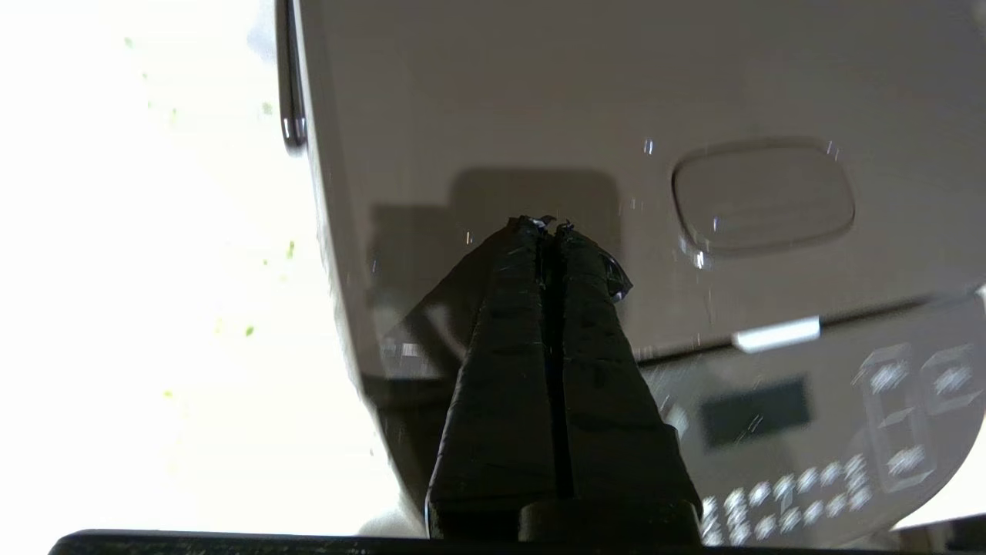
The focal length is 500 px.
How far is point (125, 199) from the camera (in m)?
0.299
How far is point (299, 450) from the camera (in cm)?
30.3
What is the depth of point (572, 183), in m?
0.153
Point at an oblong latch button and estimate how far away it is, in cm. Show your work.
Pixel: (762, 196)
Edge pixels: (755, 139), (771, 250)
Size in pixels = √((771 − 755)² + (250 − 139)²) = 112 px
True size ≈ 3.7 cm
Distance = focal length × true size ÷ size in pixels = 500 × 3.7 ÷ 112 = 16.5 cm
